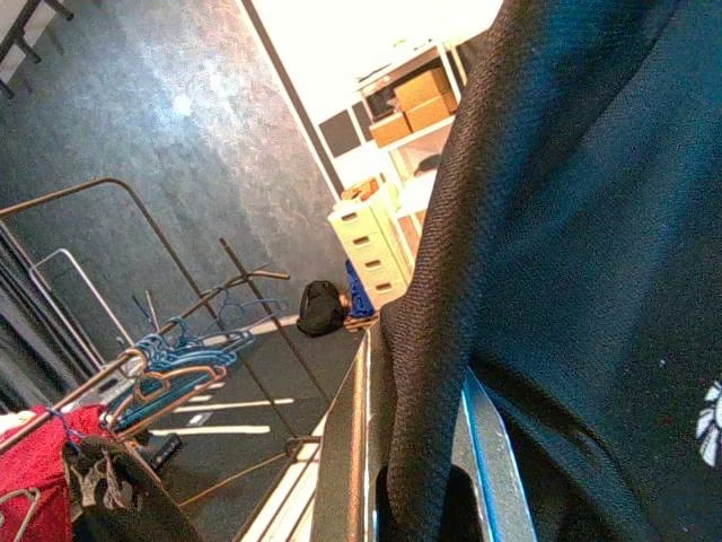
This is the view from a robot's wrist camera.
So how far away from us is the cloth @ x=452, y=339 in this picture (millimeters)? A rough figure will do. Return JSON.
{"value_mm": 63}

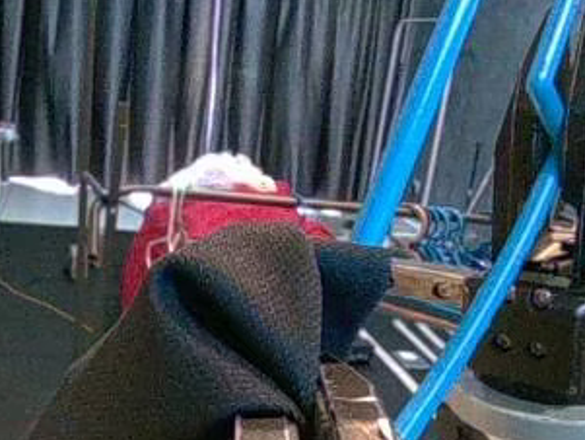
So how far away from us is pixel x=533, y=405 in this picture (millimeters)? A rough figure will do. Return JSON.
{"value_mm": 250}

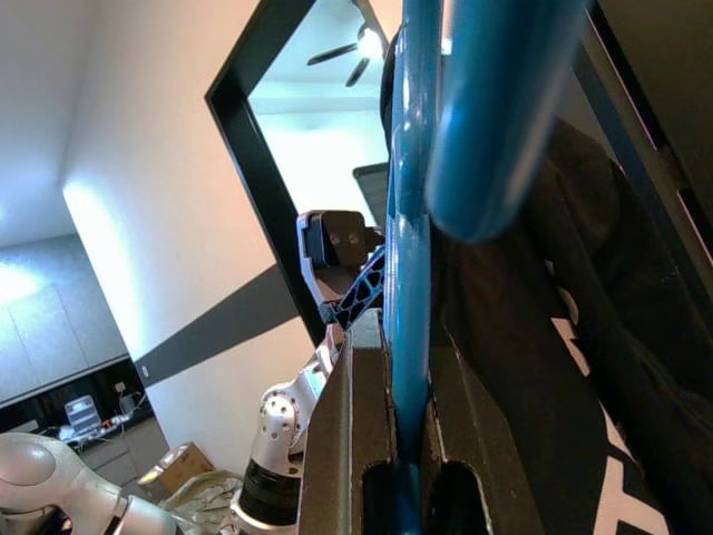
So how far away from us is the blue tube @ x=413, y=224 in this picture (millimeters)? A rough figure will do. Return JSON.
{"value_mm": 76}

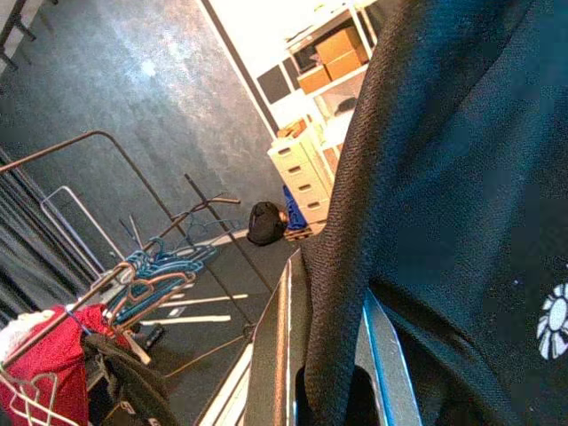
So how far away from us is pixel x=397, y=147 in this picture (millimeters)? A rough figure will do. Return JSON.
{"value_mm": 66}

